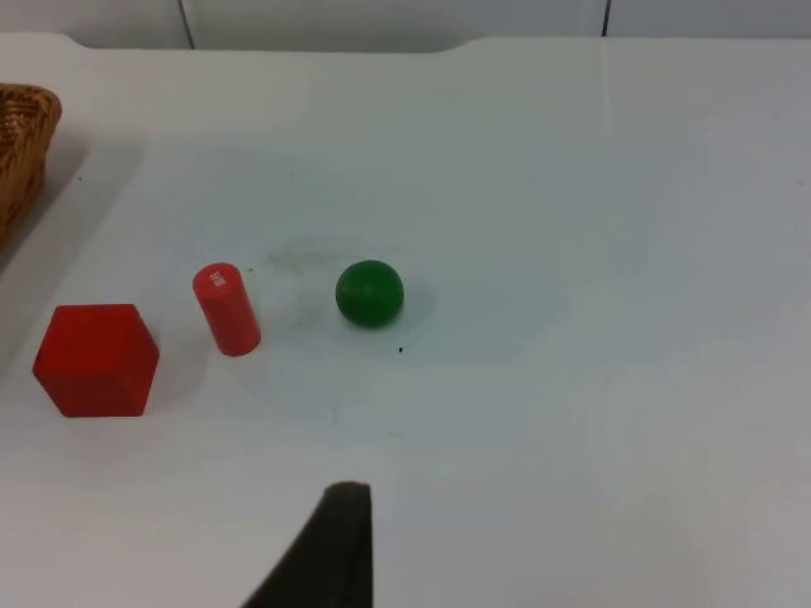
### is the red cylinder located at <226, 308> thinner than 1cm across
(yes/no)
No

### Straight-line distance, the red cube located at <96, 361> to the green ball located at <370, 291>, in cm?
About 16.6cm

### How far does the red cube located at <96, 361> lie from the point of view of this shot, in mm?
About 443mm

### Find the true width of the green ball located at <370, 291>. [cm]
About 4.4cm

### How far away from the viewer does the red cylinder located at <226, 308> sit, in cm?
About 47.0cm

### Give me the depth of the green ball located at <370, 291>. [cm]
About 49.2cm

